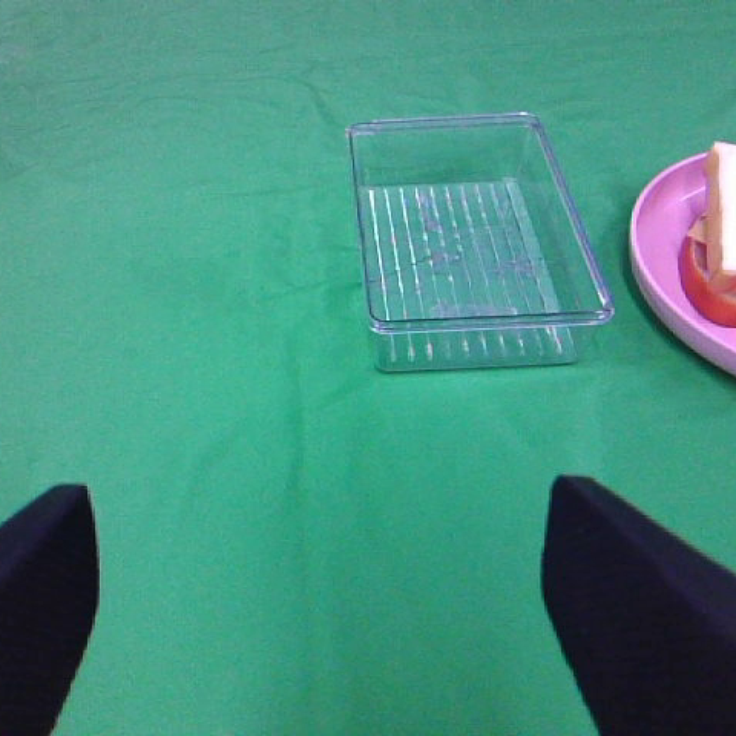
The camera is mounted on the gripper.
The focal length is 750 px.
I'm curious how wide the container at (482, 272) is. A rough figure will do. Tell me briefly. The estimated width of the container at (482, 272) is 14 cm.
